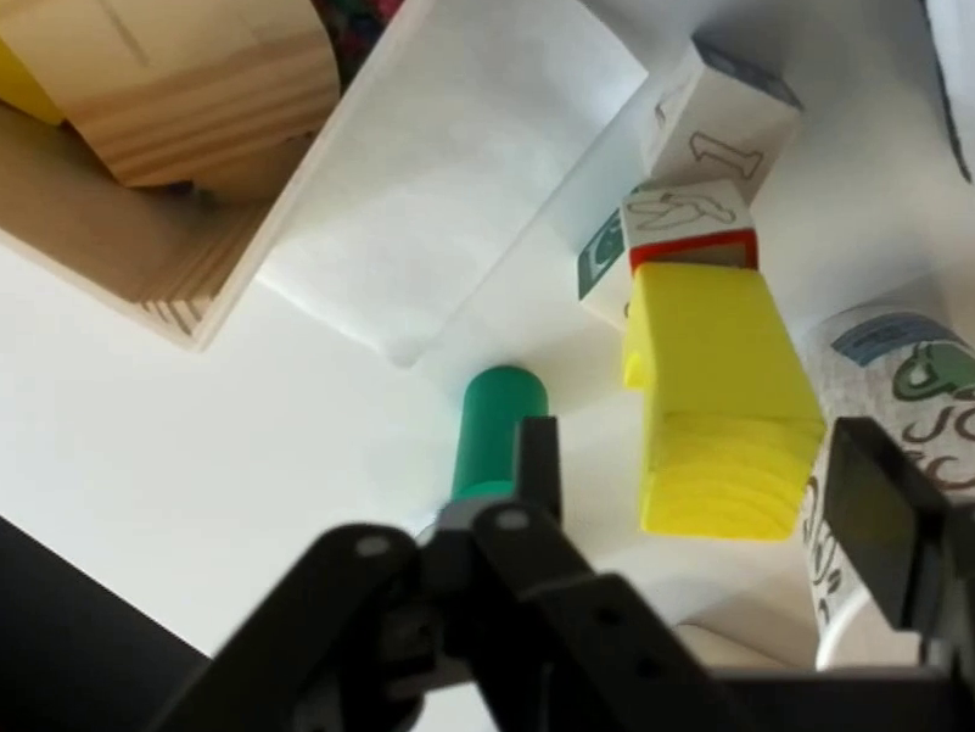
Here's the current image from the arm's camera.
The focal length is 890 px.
1. With the gripper at the image centre, which of its sides is less likely to bump the yellow block at pixel (730, 414), right or left?
left
2. Were this image turned on its side clockwise, would the green cylinder at pixel (503, 398) be shown above or below the yellow block at pixel (730, 414)?
above
